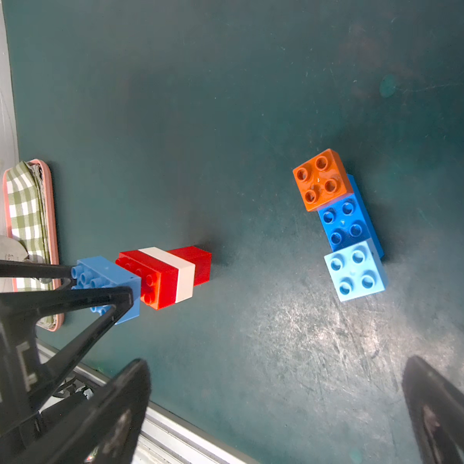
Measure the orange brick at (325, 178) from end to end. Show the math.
Real span ≈ 3.4 cm
Edges: (299, 189), (345, 170)
Apparent span = √((345 − 299)² + (189 − 170)²) = 50 px
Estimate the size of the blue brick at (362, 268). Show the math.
Real span ≈ 3.4 cm
Edges: (332, 280), (380, 262)
Apparent span = √((380 − 332)² + (280 − 262)²) = 51 px
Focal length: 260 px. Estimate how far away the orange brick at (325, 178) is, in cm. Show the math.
Depth = focal length × real span / apparent span = 260 × 3.4 / 50 = 17.7 cm
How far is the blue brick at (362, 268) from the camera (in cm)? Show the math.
Depth = focal length × real span / apparent span = 260 × 3.4 / 51 = 17.3 cm
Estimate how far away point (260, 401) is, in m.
0.273
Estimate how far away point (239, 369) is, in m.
0.285
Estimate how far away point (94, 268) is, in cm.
21.7
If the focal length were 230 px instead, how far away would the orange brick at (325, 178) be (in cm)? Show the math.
Depth = focal length × real span / apparent span = 230 × 3.4 / 50 = 15.6 cm
